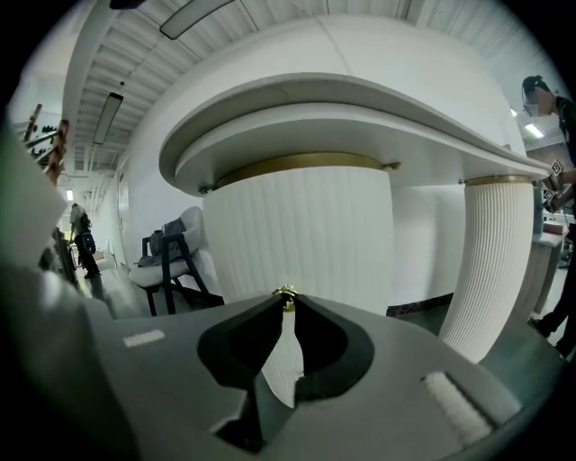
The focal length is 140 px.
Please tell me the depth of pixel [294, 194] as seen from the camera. 0.114 m
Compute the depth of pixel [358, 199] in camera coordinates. 0.117 m
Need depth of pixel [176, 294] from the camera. 1.009 m
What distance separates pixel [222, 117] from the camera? 0.079 m
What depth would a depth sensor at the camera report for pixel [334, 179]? 0.112 m
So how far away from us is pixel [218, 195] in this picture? 0.134 m
